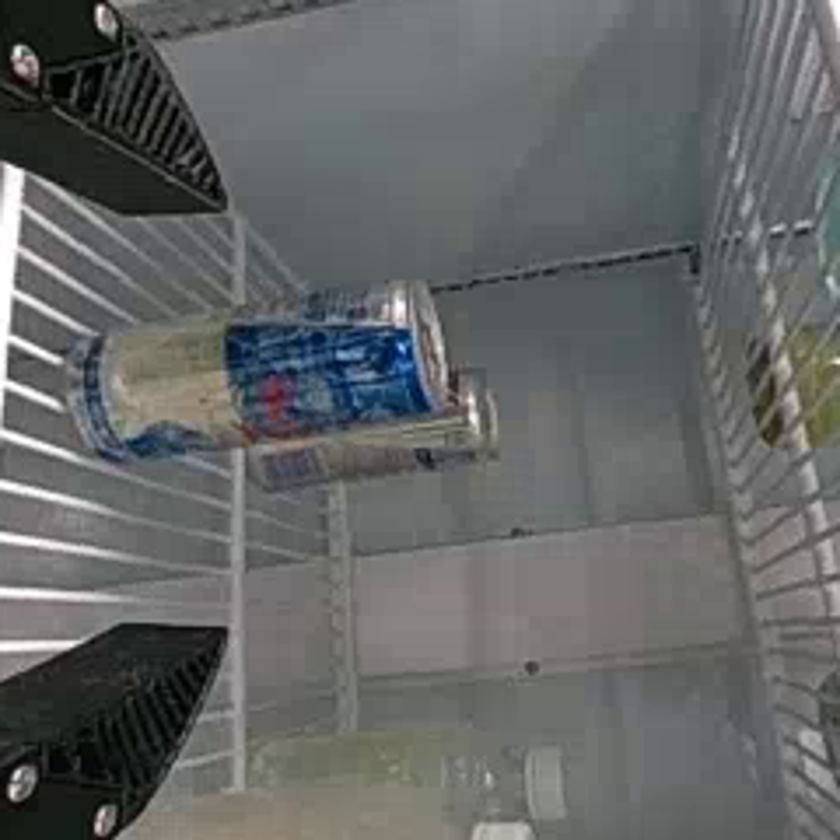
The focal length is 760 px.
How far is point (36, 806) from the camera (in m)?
0.11
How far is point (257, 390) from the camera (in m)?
0.27
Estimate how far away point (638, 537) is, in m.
0.52
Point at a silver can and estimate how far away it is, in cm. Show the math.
Position in the image: (453, 439)
Opposite edges: (251, 460), (495, 412)
Size in pixels = √((495 - 251)² + (460 - 412)²) = 249 px
Real size ≈ 13.3 cm
Distance = focal length × real size / size in pixels = 760 × 13.3 / 249 = 40.6 cm
